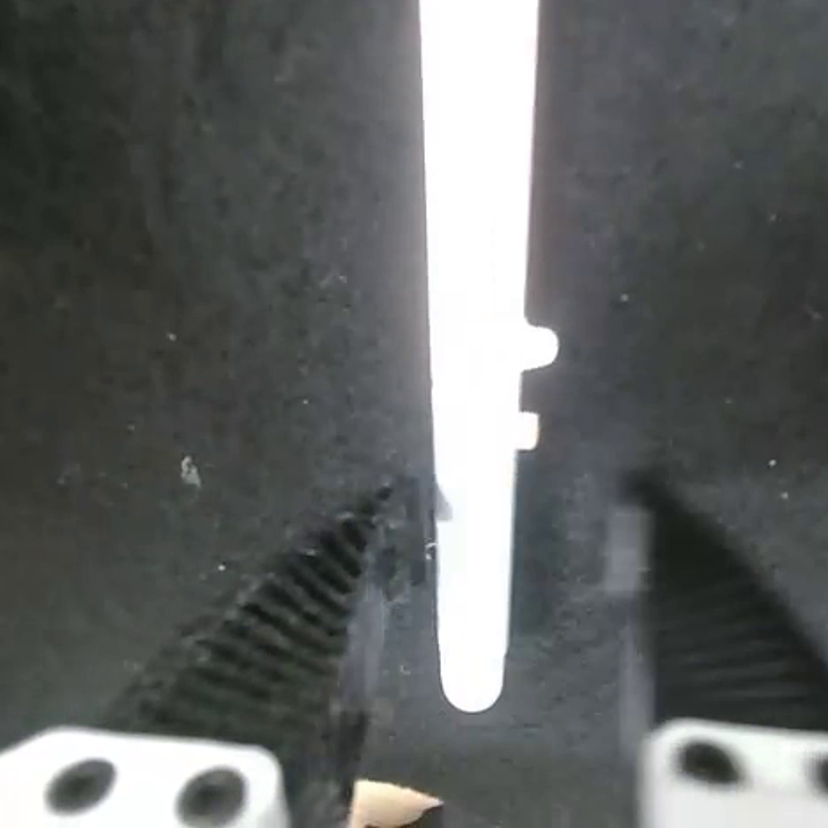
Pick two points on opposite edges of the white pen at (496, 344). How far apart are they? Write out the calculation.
Actual size ~ 1.9 cm
Opposite edges: (430, 346), (554, 343)
Size in the image = sqrt((554 - 430)**2 + (346 - 343)**2) = 124 px
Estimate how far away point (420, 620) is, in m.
0.159
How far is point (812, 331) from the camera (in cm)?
11.4
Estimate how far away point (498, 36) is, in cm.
9.4
